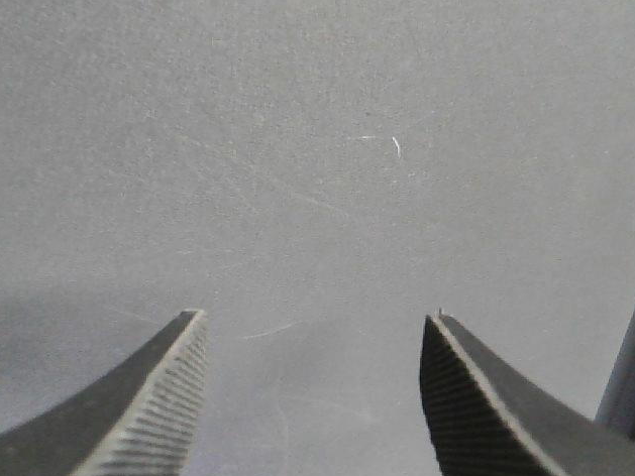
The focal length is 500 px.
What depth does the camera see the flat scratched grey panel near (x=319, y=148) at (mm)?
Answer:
165 mm
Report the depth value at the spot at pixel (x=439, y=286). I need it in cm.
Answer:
20.5 cm
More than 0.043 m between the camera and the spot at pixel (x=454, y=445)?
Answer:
Yes
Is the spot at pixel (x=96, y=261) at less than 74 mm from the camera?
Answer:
No
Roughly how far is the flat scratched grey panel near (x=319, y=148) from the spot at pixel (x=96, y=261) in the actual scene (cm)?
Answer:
8.0 cm
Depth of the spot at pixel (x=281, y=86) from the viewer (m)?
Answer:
0.152 m
